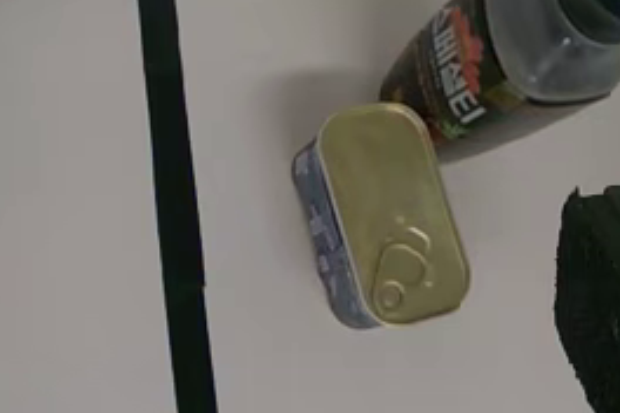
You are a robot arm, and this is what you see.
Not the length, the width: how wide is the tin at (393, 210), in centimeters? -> Close to 6.6 centimeters.
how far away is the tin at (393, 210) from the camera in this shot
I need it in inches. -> That's 16.5 inches.
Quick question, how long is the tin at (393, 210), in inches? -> That's around 3.9 inches.
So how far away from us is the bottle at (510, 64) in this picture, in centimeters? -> Depth: 37.2 centimeters.
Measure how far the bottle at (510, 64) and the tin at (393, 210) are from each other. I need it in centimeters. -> The distance is about 8.8 centimeters.
